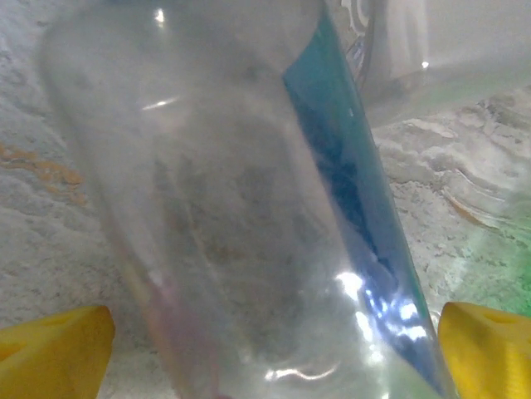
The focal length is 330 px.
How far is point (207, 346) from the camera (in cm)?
10.5
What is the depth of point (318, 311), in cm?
10.9
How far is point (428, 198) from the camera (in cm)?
11.5
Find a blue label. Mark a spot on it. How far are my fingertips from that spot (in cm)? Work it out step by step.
Where the fingertips would meet: pixel (274, 322), depth ≈ 9.3 cm
Blue label: pixel (353, 183), depth ≈ 10.6 cm
Forward = object depth - fingertip depth = 10.6 - 9.3 = 1.3 cm
Right of the fingertips ≈ 2.6 cm
Down from the fingertips ≈ -4.0 cm
Total distance = √(forward² + right² + down²) = √(1.3² + 2.6² + (-4.0)²) = 4.9 cm
